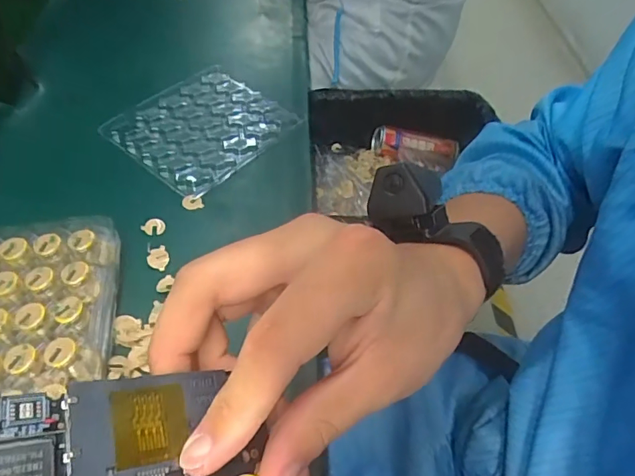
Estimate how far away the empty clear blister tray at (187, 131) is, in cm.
51.3
